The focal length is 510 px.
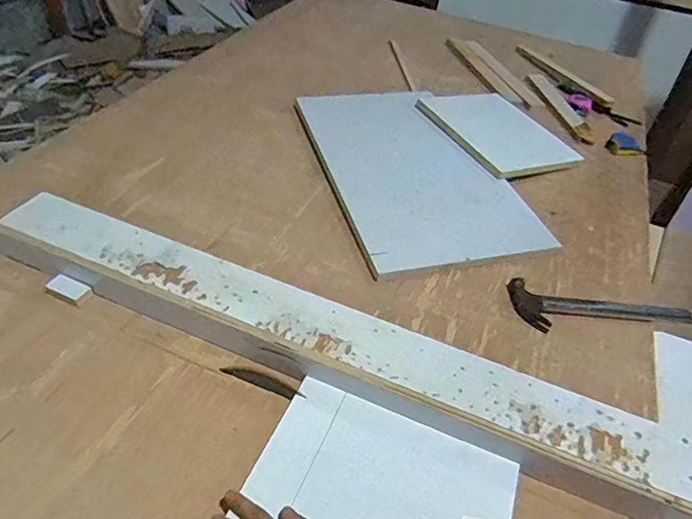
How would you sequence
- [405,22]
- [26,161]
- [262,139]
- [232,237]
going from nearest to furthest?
[232,237] < [26,161] < [262,139] < [405,22]

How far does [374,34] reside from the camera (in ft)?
5.25

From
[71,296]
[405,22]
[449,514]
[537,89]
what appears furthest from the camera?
[405,22]

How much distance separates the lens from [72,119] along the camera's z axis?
2288mm

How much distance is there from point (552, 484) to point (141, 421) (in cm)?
52.0

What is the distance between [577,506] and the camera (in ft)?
2.04

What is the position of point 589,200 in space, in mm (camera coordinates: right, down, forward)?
(503, -122, 1060)

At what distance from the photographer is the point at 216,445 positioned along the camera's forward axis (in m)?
0.63

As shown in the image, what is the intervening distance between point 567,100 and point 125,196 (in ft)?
3.71

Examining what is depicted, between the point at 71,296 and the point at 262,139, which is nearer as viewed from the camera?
the point at 71,296

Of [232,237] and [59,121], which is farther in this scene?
[59,121]

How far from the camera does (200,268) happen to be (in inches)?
32.29

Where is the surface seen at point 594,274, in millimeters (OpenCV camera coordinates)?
(457, 28, 942)

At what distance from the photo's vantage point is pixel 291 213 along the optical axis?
97.1cm

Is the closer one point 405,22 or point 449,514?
point 449,514

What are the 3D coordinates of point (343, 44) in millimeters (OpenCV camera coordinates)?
(-8, -661, 1575)

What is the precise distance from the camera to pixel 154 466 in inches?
23.91

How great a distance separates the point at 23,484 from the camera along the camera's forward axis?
57.8 cm

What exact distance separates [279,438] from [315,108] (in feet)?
2.73

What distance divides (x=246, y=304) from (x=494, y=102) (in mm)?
884

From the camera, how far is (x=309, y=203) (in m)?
0.99

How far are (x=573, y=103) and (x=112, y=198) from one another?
45.56 inches

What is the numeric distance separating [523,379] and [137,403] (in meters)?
0.52
